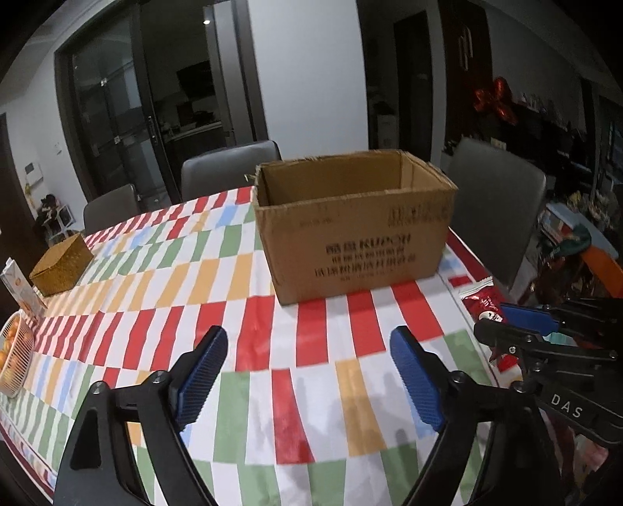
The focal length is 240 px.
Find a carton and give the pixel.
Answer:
[19,288]

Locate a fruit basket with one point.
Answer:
[14,357]

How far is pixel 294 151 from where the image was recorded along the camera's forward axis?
51.89 inches

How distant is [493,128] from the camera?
164.2 centimetres

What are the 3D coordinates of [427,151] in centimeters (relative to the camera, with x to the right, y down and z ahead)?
(144.5, -136.7, 241.2)

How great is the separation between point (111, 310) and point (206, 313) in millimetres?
239

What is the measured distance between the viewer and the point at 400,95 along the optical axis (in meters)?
2.578

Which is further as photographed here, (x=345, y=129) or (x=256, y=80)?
(x=345, y=129)

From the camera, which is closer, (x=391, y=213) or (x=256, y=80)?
(x=391, y=213)

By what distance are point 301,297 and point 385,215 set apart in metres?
0.151

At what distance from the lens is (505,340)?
106 mm

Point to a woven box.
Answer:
(62,265)

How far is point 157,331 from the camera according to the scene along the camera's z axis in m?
0.303

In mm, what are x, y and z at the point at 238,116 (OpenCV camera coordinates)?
(-445, -944, 1265)

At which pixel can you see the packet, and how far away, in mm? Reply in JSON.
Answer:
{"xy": [481, 301], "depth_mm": 134}

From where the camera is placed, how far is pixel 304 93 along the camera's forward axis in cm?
108.4

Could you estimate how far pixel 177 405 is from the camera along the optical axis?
0.063 m

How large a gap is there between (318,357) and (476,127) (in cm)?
282.8

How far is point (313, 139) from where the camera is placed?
1278 millimetres

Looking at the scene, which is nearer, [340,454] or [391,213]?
[340,454]

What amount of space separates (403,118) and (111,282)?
3651 millimetres
